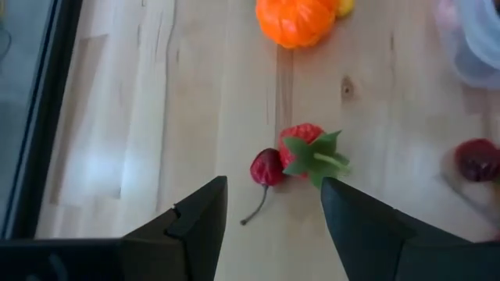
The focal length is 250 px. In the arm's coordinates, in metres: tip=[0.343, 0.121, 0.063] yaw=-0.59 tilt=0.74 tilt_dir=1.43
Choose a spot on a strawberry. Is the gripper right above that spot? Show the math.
Strawberry: pixel (306, 148)
Spot straight below the gripper: (302, 197)
Offset right in the image ≈ 0.010 m
Offset up in the image ≈ 0.022 m
Image right, in the arm's axes = (cos(yaw), sin(yaw)) = (cos(-0.59), sin(-0.59)) = (0.831, -0.556)
Image up, in the arm's axes = (-sin(yaw), cos(yaw)) = (0.556, 0.831)
Move = offset right · image right + offset up · image up = 0.010 · (0.831, -0.556) + 0.022 · (0.556, 0.831) = (0.021, 0.013) m
Target = tip + move = (0.343, 0.121) + (0.021, 0.013) = (0.364, 0.134) m
Length of the move = √(0.021² + 0.013²) = 0.025 m
Lined up (within 0.02 m)? 0.025 ≥ 0.02, so no
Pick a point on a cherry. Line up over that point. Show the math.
Cherry: pixel (265, 167)
Spot straight below the gripper: (302, 197)
Offset right in the image ≈ -0.018 m
Offset up in the image ≈ 0.017 m
Image right, in the arm's axes = (cos(yaw), sin(yaw)) = (cos(-0.59), sin(-0.59)) = (0.831, -0.556)
Image up, in the arm's axes = (-sin(yaw), cos(yaw)) = (0.556, 0.831)
Move = offset right · image right + offset up · image up = -0.018 · (0.831, -0.556) + 0.017 · (0.556, 0.831) = (-0.006, 0.024) m
Target = tip + move = (0.343, 0.121) + (-0.006, 0.024) = (0.337, 0.145) m
Length of the move = √((-0.006)² + 0.024²) = 0.025 m
Lined up before the move (within 0.02 m)? 0.025 ≥ 0.02, so no
